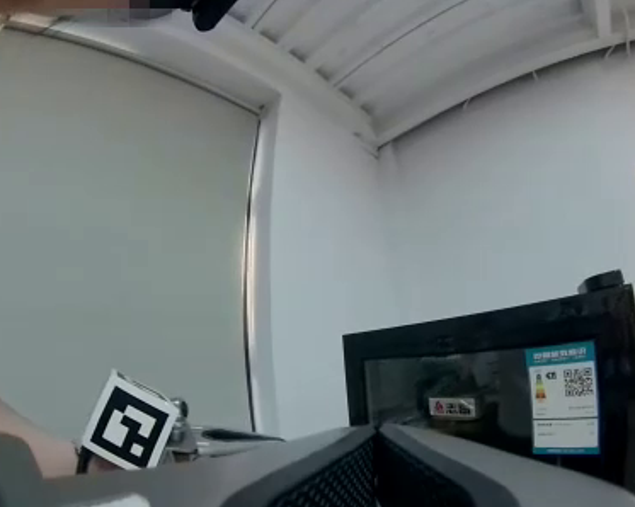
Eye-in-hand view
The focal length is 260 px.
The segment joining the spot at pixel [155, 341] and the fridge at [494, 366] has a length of 1.35 meters.
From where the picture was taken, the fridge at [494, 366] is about 0.23 meters away.
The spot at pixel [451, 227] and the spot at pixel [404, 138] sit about 1.14 meters from each other.
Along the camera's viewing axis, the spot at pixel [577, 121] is 1.19 meters out.
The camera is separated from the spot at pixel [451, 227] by 1.76 meters.
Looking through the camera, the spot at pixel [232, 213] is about 1.61 meters away.
